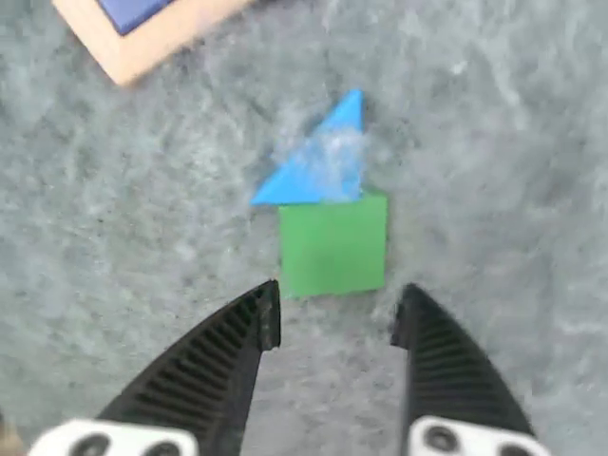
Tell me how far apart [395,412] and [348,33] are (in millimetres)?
153

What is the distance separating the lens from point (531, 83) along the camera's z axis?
13.6cm

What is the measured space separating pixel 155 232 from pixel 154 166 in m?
0.023

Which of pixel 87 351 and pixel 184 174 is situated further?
pixel 87 351

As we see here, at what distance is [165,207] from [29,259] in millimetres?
51

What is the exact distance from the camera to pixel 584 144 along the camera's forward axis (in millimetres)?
146

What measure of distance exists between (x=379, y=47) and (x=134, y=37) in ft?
0.226

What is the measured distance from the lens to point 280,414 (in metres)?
0.184

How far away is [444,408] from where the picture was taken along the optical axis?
0.083m

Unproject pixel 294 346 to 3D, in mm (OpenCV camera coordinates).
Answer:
(-7, 47, 171)

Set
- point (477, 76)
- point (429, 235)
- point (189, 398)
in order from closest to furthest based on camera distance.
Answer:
1. point (189, 398)
2. point (477, 76)
3. point (429, 235)

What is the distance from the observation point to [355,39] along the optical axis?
126 millimetres

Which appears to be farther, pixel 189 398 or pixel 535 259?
pixel 535 259

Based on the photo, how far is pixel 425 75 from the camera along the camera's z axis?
0.132 m

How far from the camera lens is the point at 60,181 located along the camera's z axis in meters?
0.138

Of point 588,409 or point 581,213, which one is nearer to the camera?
point 581,213

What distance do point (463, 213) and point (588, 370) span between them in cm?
10.1

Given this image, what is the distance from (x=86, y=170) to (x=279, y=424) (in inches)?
5.03

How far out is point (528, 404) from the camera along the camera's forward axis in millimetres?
192

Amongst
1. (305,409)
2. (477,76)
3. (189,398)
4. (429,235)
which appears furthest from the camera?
(305,409)

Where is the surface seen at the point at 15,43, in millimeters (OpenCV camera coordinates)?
(-85, -53, 122)

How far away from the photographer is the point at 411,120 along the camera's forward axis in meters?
0.137

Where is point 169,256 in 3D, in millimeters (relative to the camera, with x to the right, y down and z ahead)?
(-50, 10, 151)
